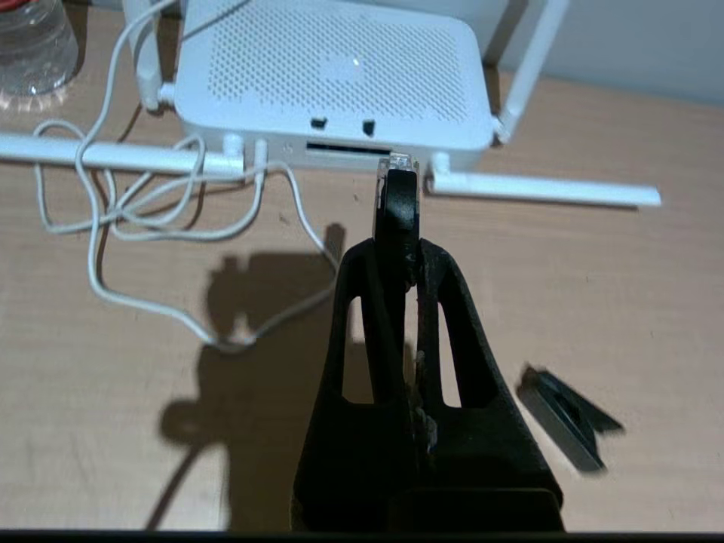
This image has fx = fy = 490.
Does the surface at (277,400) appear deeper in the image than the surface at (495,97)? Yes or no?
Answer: no
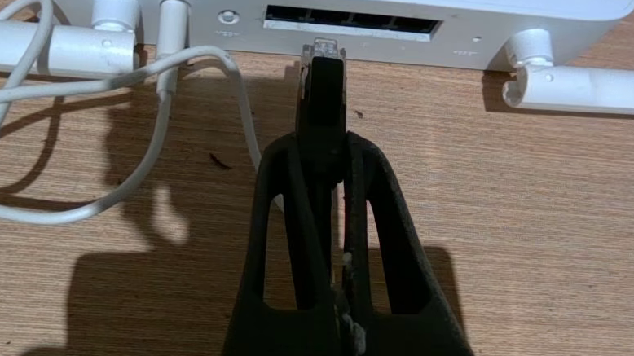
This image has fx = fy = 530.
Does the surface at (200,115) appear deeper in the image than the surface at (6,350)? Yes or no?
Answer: yes
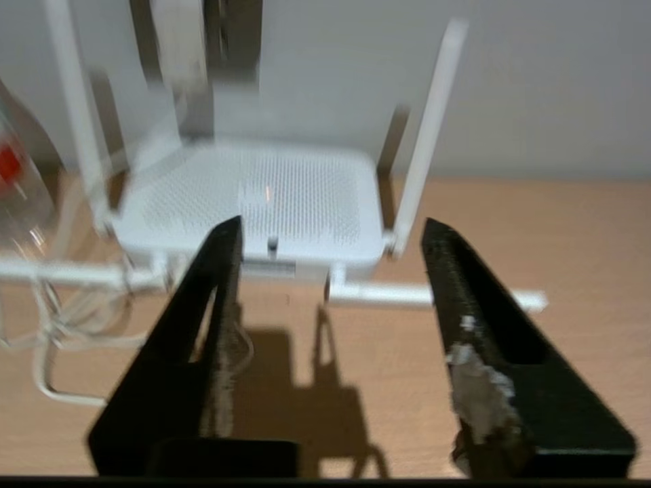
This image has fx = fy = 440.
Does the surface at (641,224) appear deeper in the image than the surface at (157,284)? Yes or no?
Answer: yes
